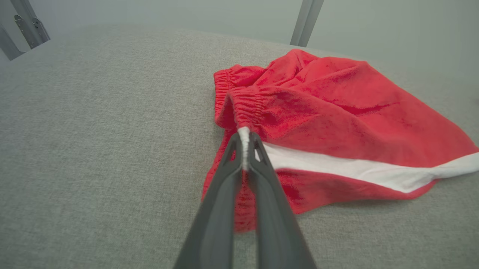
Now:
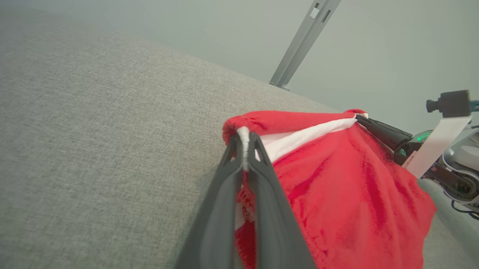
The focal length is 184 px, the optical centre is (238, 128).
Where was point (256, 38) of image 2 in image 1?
[268, 11]
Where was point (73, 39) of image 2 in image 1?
[138, 32]
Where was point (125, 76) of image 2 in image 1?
[174, 46]
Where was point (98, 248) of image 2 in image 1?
[180, 110]
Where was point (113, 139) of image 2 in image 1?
[177, 74]
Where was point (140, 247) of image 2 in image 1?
[200, 111]
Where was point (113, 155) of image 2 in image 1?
[179, 79]
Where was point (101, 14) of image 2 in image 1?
[142, 22]
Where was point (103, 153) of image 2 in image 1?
[173, 79]
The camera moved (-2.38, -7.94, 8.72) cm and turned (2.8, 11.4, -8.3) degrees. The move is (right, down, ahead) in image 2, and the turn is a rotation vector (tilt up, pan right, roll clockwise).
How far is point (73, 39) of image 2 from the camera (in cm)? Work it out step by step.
Same point in image 1: (138, 32)
Lens distortion: too large to triangulate
Depth by eye ≈ 19.4 cm
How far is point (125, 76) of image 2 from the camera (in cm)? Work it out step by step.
Same point in image 1: (174, 46)
Lens distortion: small
Corrected for the turn = (174, 46) rotated by (-2.8, -11.4, 8.3) degrees = (145, 38)
Parallax in y = 38 − 76 = -38 px
Pixels from centre = 38 − 128 = -90 px
Depth = (focal length × move down − pixels from centre × move ahead) / parallax = (184 × (-7.94) − (-90) × 8.72) / (-38) = (-1460.96 − (-784.8)) / (-38) = -676.16 / (-38) = 17.8 cm
